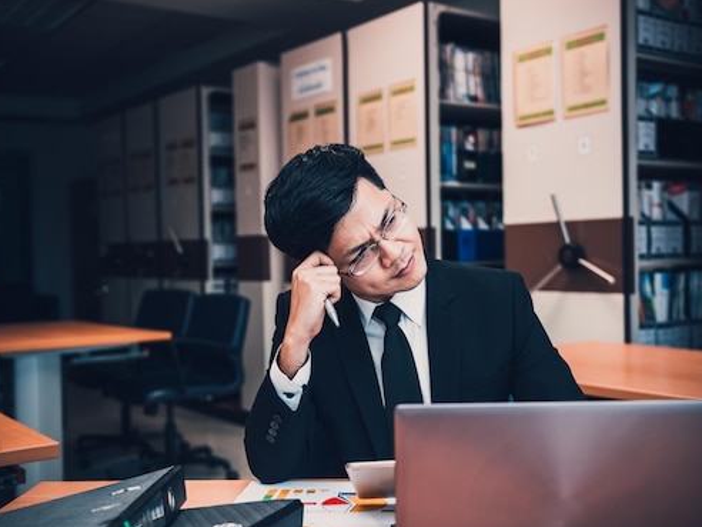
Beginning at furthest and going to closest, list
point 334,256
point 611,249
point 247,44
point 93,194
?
point 93,194
point 247,44
point 611,249
point 334,256

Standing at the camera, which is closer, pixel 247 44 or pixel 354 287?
pixel 354 287

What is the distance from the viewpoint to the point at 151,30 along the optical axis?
6.80m

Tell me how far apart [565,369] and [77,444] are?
374 cm

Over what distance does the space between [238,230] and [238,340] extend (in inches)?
63.7

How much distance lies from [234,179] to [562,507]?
533 cm

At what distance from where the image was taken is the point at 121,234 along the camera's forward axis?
282 inches

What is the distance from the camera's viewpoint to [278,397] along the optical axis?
1.48 m

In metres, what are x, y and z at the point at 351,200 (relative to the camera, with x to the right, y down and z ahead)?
(0.00, -0.12, 1.48)

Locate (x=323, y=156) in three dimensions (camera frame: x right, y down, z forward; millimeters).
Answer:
(-54, -209, 1490)

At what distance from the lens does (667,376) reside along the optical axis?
2307 mm

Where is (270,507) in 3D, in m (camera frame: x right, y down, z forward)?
(-0.12, 0.35, 1.10)

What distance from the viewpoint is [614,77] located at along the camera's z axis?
3.09 meters

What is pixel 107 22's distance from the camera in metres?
6.52

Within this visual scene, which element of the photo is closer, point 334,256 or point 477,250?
point 334,256

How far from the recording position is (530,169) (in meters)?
3.49

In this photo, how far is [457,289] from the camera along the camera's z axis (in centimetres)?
168

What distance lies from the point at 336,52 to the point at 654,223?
212 cm

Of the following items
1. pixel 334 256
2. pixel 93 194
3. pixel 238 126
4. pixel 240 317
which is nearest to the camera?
pixel 334 256

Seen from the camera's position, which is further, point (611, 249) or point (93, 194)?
point (93, 194)

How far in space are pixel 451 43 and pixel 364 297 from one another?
3091 millimetres

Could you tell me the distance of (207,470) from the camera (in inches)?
167

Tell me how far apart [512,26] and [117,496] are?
3.06 meters
